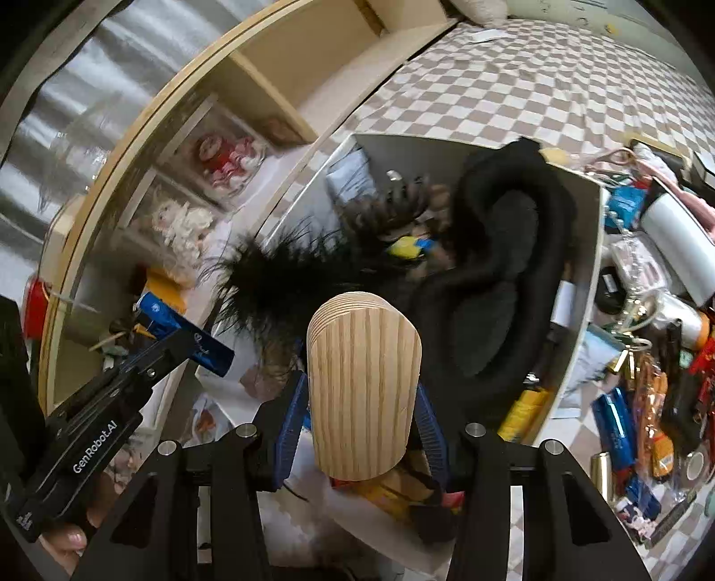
3D distance between the spot at pixel <216, 138> and the spot at pixel <593, 283>	24 inches
depth order the spot at pixel <593, 283> vs the spot at pixel <486, 154> - farther	The spot at pixel <486, 154>
depth to the spot at pixel <191, 190>	16 inches
depth order the spot at pixel <558, 351> vs the spot at pixel <317, 94> - farther	The spot at pixel <317, 94>
depth at the spot at pixel <449, 366>	6 inches
the spot at pixel <191, 190> to the spot at pixel <486, 154> straight line	19 inches
